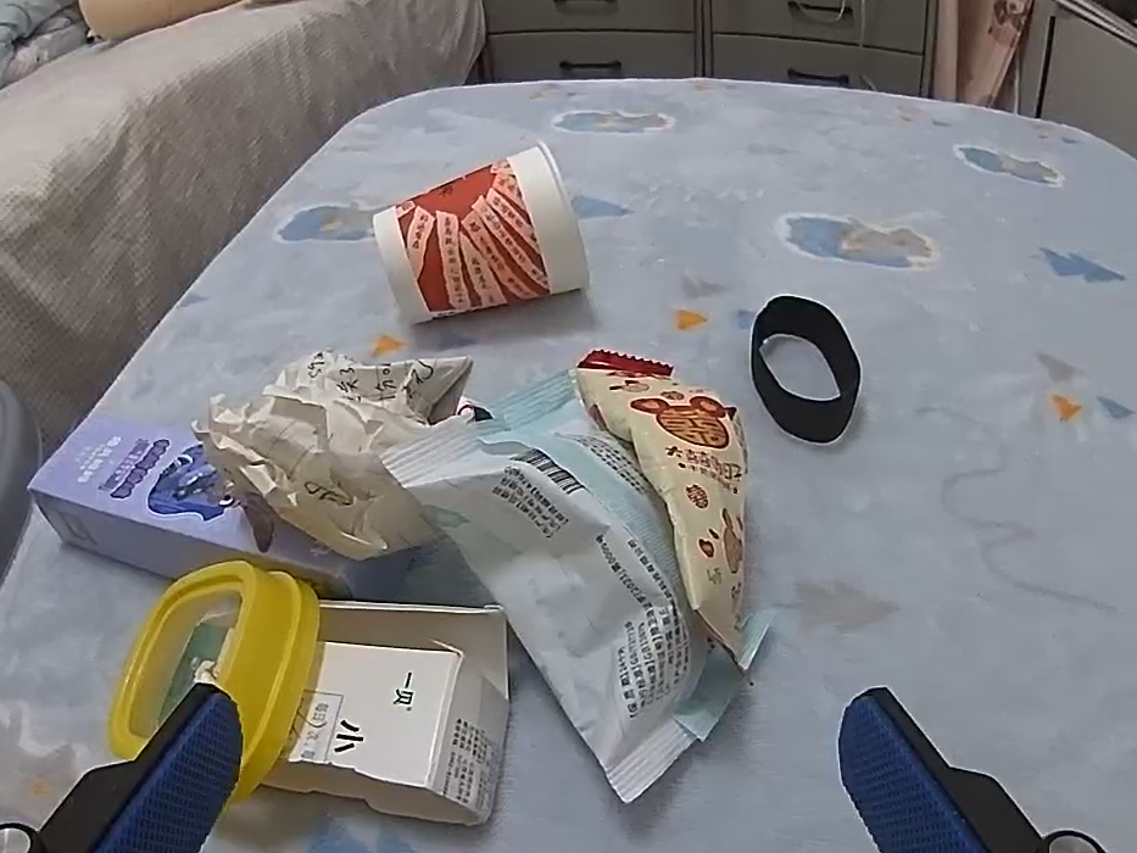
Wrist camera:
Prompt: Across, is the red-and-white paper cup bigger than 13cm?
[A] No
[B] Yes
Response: [A] No

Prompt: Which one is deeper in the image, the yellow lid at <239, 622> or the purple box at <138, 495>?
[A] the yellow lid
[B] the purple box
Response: [B] the purple box

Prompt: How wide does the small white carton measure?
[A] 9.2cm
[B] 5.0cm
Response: [B] 5.0cm

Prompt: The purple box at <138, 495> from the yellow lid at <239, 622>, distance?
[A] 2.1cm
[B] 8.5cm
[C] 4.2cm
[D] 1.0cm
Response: [B] 8.5cm

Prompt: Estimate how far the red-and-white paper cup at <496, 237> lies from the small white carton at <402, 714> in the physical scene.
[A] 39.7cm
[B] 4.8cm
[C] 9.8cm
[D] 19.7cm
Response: [D] 19.7cm

